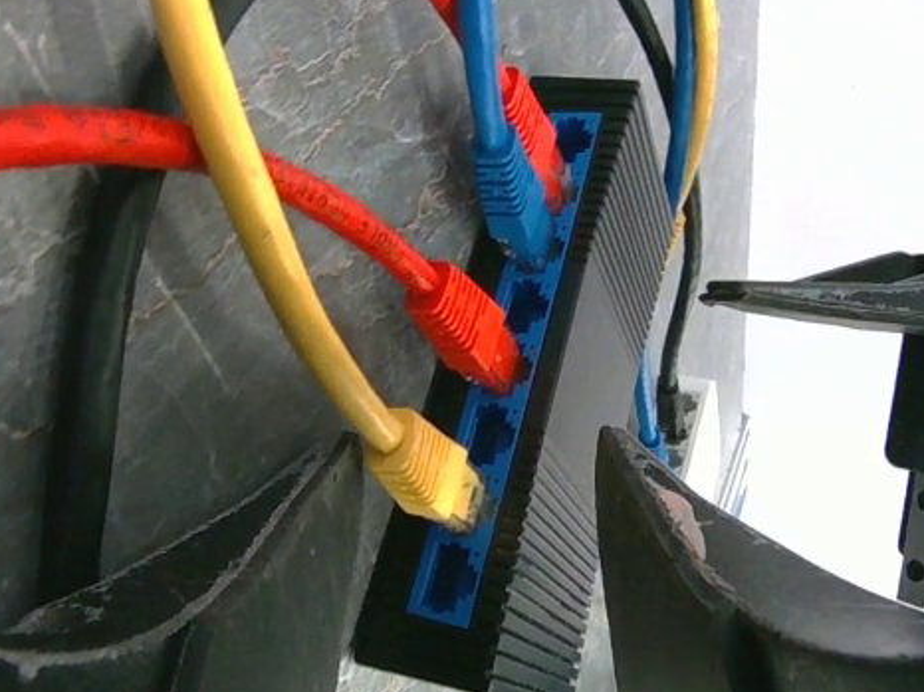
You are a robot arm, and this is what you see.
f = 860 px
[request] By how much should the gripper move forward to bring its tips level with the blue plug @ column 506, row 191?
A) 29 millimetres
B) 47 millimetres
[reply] B
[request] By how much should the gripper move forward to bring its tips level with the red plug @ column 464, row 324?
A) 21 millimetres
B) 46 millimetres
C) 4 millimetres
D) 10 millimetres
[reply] A
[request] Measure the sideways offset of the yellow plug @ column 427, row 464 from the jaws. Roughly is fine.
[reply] Left by 7 millimetres.
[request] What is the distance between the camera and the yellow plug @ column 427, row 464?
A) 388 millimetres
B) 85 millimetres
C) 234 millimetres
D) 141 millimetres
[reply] D
